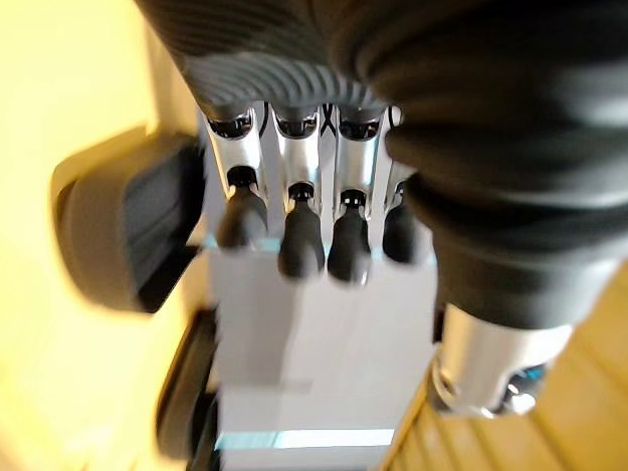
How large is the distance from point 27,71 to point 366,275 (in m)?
0.20

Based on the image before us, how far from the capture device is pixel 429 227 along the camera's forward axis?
0.07m

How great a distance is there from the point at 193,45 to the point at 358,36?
45mm

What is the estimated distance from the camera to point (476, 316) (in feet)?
0.22

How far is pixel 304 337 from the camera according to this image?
1.10 m

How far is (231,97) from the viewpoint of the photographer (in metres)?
0.10

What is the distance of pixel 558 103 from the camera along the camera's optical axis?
0.146 ft

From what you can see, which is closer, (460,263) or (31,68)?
(460,263)

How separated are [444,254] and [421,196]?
1.4 cm

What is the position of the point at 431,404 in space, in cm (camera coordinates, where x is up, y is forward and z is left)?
(-5.9, 10.2, -4.1)

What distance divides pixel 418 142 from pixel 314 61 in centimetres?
3.5

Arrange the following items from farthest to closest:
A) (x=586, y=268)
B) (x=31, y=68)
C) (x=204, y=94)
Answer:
1. (x=31, y=68)
2. (x=204, y=94)
3. (x=586, y=268)

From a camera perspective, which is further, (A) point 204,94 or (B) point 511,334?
(A) point 204,94

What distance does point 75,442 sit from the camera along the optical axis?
246 millimetres

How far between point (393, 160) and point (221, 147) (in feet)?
0.30

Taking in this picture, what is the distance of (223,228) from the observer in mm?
137

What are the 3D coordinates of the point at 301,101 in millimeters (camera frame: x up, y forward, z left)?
(40, 92, 3)

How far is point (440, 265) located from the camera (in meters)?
0.07

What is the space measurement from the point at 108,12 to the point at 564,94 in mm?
303

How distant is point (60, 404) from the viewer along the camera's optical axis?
0.22 metres

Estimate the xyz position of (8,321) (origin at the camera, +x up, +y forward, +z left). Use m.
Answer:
(-0.047, 0.168, 0.167)

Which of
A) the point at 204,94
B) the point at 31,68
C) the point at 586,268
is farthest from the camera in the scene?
the point at 31,68
